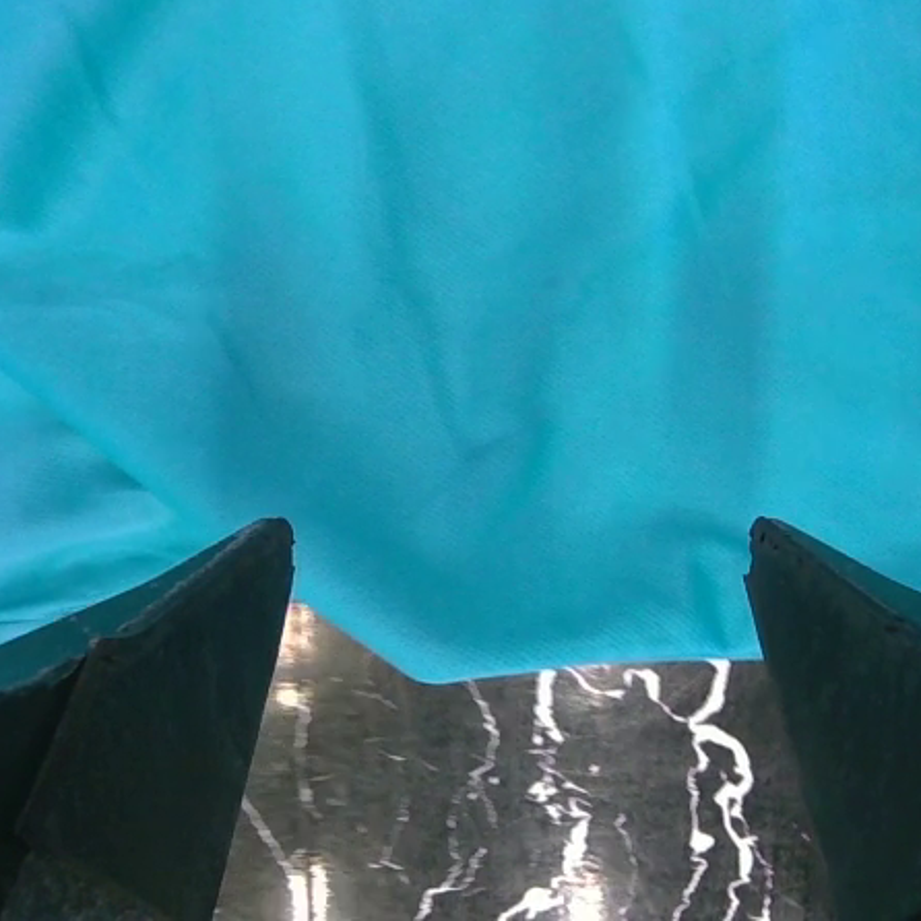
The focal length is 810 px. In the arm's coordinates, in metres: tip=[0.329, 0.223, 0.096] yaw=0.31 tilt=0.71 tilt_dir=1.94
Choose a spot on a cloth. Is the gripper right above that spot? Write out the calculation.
Cloth: pixel (519, 261)
Going straight down, the gripper lands at: (533, 461)
Offset right in the image ≈ -0.004 m
Offset up in the image ≈ 0.054 m
Image right, in the arm's axes = (cos(yaw), sin(yaw)) = (cos(0.31), sin(0.31)) = (0.952, 0.305)
Image up, in the arm's axes = (-sin(yaw), cos(yaw)) = (-0.305, 0.952)
Move = offset right × image right + offset up × image up = -0.004 × (0.952, 0.305) + 0.054 × (-0.305, 0.952) = (-0.020, 0.050) m
New position = tip + move = (0.329, 0.223) + (-0.020, 0.050) = (0.309, 0.273) m
Length of the move = √((-0.020)² + 0.050²) = 0.054 m
Lined up (within 0.02 m)? 0.054 ≥ 0.02, so no
